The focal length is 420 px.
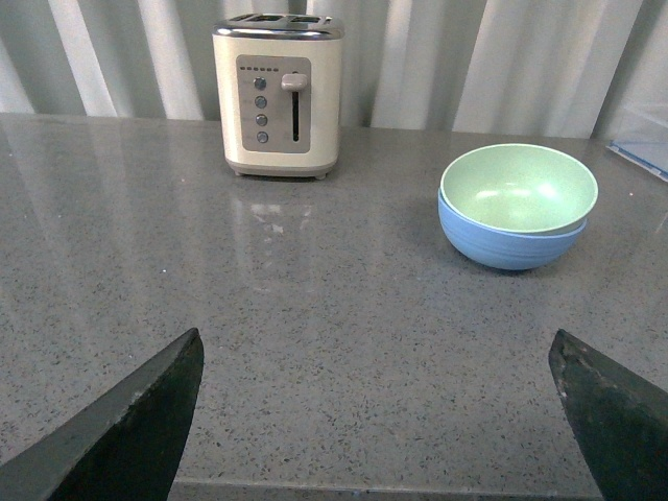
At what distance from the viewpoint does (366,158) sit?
64.2 cm

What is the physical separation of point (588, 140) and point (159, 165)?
2.476ft

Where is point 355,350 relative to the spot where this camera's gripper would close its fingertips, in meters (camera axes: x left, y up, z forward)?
(-0.007, -0.047, 0.201)

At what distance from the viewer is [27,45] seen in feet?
2.416

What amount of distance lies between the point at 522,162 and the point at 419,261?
150 mm

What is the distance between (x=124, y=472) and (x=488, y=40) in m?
0.798

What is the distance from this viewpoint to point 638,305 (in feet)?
1.182

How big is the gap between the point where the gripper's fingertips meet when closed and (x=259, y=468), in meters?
0.165

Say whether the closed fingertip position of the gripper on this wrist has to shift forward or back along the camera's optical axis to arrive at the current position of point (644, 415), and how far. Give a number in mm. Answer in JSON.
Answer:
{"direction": "back", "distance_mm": 28}

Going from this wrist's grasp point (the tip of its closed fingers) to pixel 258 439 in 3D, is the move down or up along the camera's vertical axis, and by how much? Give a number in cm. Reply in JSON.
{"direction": "down", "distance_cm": 8.5}

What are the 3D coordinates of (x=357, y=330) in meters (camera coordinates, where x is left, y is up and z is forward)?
(-0.018, -0.056, 0.320)

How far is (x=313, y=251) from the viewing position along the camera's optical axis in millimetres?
413

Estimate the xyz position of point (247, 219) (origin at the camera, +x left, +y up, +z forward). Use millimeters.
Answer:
(95, 41, 462)

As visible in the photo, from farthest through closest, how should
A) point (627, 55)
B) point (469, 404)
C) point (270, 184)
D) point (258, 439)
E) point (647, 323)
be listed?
point (627, 55)
point (270, 184)
point (647, 323)
point (469, 404)
point (258, 439)

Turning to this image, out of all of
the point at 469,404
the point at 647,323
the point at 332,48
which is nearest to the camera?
the point at 469,404

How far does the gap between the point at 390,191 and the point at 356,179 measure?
0.186 ft

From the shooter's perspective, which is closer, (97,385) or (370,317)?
(97,385)

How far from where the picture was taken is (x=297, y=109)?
48.9 cm

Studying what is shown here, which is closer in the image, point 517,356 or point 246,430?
point 246,430

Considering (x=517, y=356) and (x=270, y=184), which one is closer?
(x=517, y=356)

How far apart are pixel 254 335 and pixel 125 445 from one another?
24.6cm

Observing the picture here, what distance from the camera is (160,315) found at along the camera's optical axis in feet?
1.069

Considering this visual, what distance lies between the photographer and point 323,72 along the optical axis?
0.472 metres

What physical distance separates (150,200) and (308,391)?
1.113 feet

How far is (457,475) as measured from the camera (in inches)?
8.96

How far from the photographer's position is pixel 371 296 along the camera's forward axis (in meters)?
0.355

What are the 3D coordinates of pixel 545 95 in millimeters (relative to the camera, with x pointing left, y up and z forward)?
(-387, 295, 756)
